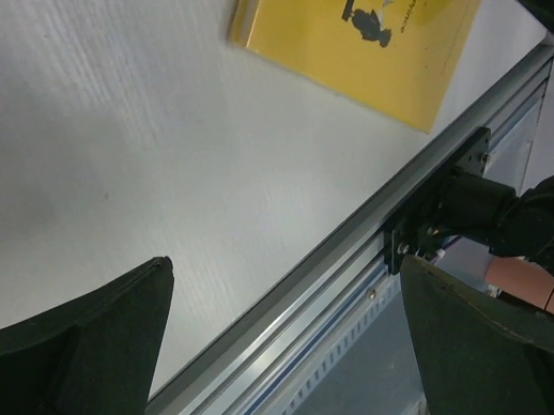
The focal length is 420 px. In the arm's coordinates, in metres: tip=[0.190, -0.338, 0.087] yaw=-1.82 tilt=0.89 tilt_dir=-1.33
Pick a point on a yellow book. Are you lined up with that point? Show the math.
Yellow book: pixel (373, 26)
Where the gripper would land if lowered straight down: (167, 202)
Offset right in the picture ≈ 0.136 m
Offset up in the picture ≈ 0.068 m
Picture right, in the arm's axes = (cos(yaw), sin(yaw)) = (cos(-1.82), sin(-1.82)) = (-0.247, -0.969)
Picture up, in the arm's axes = (-sin(yaw), cos(yaw)) = (0.969, -0.247)
Move = offset right × picture right + offset up × picture up = 0.136 × (-0.247, -0.969) + 0.068 × (0.969, -0.247) = (0.032, -0.149) m
Goal = tip + move = (0.190, -0.338) + (0.032, -0.149) = (0.222, -0.487) m
Distance to move = √(0.032² + (-0.149)²) = 0.152 m
Lined up (within 0.02 m)? 0.152 ≥ 0.02, so no
